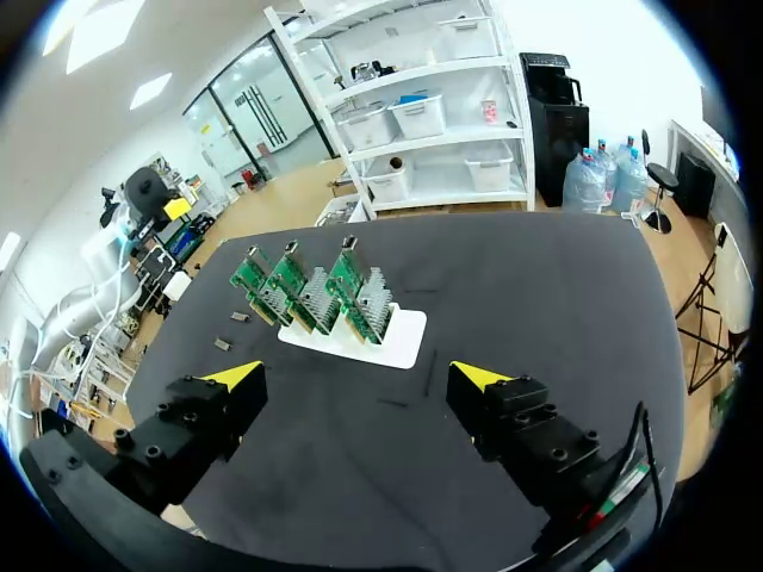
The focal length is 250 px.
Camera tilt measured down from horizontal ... 46°
